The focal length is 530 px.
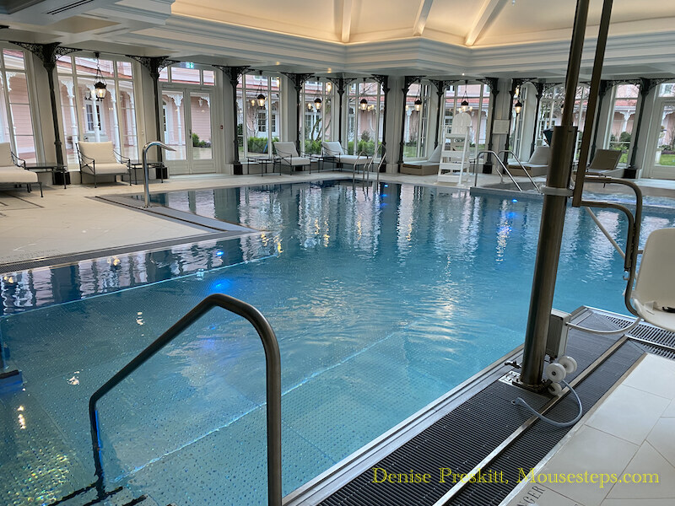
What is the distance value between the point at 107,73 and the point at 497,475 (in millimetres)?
13179

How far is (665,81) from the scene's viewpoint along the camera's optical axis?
50.5ft

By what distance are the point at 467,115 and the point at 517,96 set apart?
347 centimetres

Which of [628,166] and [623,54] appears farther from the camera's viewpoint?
[628,166]

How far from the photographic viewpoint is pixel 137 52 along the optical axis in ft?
40.7

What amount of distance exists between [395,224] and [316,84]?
1066cm

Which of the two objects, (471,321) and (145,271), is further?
(145,271)

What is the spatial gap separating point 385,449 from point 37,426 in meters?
1.88

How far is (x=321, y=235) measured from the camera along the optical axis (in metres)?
7.79

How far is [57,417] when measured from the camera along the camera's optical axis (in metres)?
2.94

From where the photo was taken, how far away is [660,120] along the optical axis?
16188 mm

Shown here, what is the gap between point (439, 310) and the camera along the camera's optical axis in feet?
15.9

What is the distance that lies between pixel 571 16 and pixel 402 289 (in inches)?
453

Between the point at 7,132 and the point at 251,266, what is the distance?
842 centimetres

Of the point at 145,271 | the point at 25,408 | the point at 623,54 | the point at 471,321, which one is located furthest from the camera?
the point at 623,54

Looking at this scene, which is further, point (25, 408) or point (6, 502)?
point (25, 408)

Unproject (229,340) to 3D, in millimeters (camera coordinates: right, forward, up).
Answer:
(-829, 4074, -673)

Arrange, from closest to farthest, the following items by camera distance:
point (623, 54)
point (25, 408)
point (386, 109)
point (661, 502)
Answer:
1. point (661, 502)
2. point (25, 408)
3. point (623, 54)
4. point (386, 109)

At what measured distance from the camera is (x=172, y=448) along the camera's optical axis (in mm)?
2729

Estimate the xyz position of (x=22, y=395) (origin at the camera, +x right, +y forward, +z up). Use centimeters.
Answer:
(-188, 316, -85)

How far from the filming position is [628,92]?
1828 cm

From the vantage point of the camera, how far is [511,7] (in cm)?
1373

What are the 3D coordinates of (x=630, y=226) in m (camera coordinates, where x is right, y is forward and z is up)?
(1.45, 2.61, 0.13)
